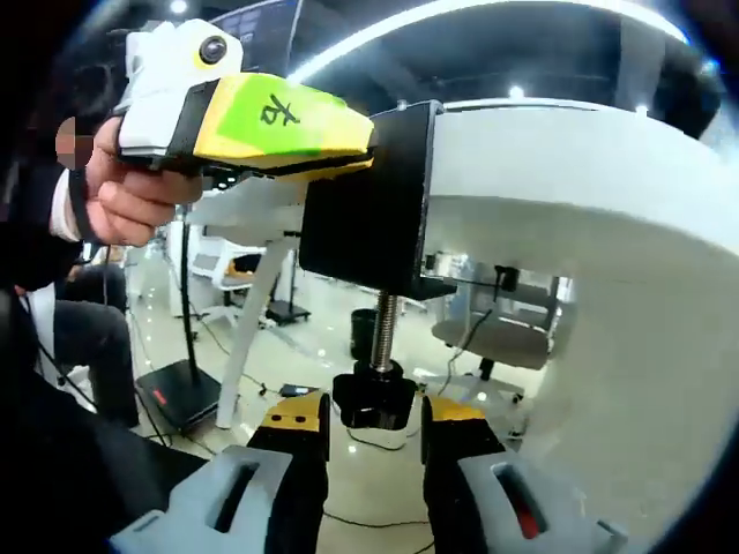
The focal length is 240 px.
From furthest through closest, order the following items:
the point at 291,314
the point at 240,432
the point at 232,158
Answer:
the point at 291,314, the point at 240,432, the point at 232,158

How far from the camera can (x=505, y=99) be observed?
210.2cm

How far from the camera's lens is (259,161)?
0.055 meters

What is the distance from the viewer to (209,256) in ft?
4.416

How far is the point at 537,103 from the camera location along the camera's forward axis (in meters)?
1.875

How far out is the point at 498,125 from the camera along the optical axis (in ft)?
0.146

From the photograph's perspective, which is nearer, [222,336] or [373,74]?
[222,336]

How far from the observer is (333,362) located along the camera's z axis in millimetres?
1389

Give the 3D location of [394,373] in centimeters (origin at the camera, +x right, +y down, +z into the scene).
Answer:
(0.6, 4.0, 9.8)

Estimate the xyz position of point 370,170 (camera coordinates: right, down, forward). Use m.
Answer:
(-0.003, -0.031, 0.065)

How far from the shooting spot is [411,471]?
0.641 metres

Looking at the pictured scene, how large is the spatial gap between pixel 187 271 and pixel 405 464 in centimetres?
105.5

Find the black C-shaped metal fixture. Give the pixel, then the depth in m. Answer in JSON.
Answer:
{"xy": [370, 191], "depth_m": 0.066}

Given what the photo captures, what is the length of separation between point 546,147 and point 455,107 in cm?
352.1

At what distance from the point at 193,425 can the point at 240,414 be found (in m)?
0.248

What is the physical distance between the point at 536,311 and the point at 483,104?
2.738 metres

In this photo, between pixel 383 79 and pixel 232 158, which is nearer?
pixel 232 158

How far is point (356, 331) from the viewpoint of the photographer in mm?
1477

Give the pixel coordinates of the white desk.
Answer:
(601, 219)
